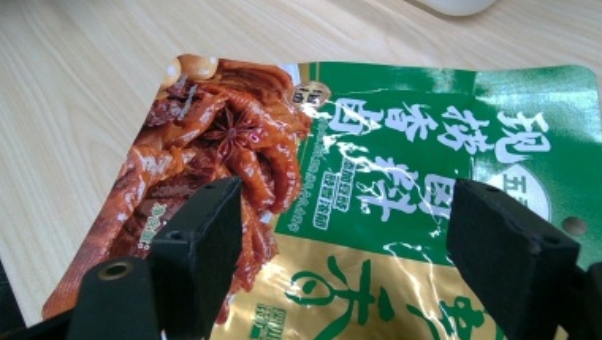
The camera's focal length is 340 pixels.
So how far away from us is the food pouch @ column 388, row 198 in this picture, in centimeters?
It's 15.1 cm away.

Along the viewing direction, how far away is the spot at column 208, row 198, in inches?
It's 3.4 in away.

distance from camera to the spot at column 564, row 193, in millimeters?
Maybe 139 mm.

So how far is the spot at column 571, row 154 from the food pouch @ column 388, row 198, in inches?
My estimate is 3.2 in.

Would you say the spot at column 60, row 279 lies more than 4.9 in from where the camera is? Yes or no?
yes

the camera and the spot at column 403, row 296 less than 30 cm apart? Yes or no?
yes

